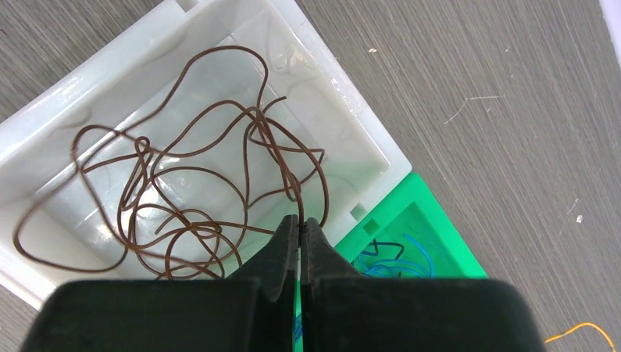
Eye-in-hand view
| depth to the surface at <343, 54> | 23 centimeters. |
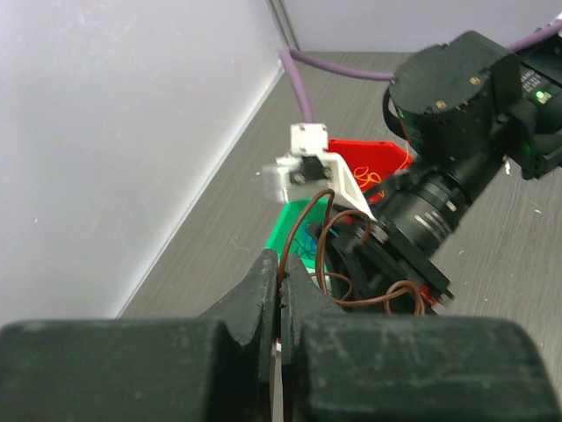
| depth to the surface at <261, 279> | 11 centimeters. |
